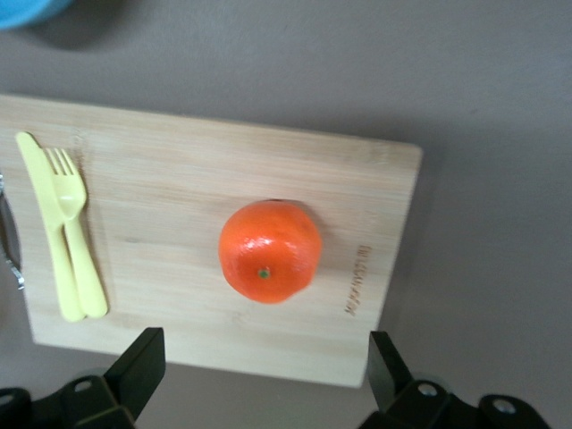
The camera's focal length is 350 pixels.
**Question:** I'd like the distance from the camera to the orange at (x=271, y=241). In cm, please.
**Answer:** 23.1 cm.

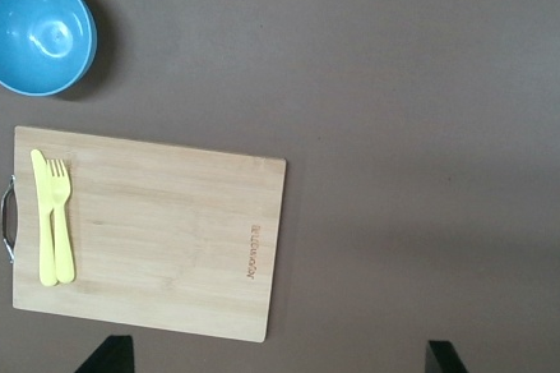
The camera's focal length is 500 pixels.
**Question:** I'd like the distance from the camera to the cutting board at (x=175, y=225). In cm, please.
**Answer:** 60.9 cm.

